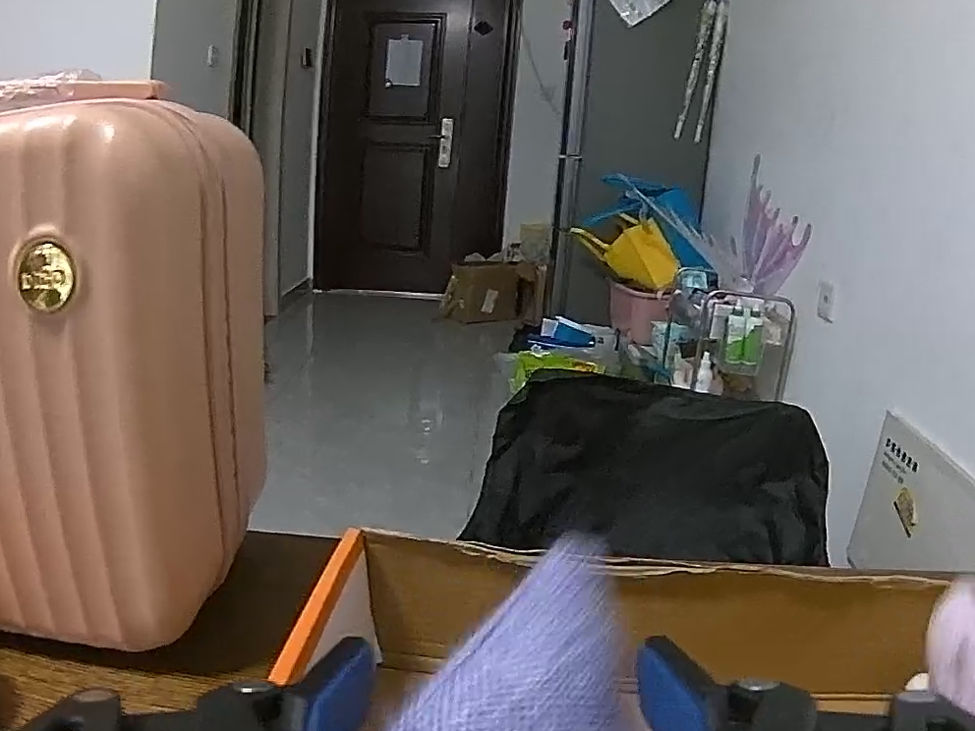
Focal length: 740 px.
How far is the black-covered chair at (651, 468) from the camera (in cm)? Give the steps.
Physical size ≈ 50.0 cm
Opposite edges: (488, 457), (827, 480)
Apparent size = √((827 - 488)² + (480 - 457)²) = 340 px
Distance from the camera = focal length · physical size / apparent size = 740 · 50.0 / 340 = 108.8 cm
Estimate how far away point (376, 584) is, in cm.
29.8
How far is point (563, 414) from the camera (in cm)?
107.9
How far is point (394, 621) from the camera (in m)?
0.31
